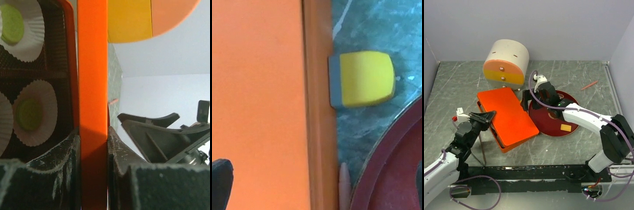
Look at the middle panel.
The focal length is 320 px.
Question: Is it more than 20 inches from the camera to the small yellow block at (363, 78)?
Answer: No

Question: What is the Euclidean distance between the spot at (366, 202) and the small yellow block at (363, 78)? A rough figure will do.
Answer: Approx. 4 inches

Question: How far away does the spot at (239, 135) sit from the point where this was shot? A rough figure will do.
Answer: Approx. 8 inches

Question: Distance, the spot at (406, 37) to the spot at (310, 103)? A rough figure will do.
Answer: Approx. 5 inches

Question: What's the distance from my viewpoint to the spot at (354, 28)? A rough figure will do.
Answer: Approx. 11 inches

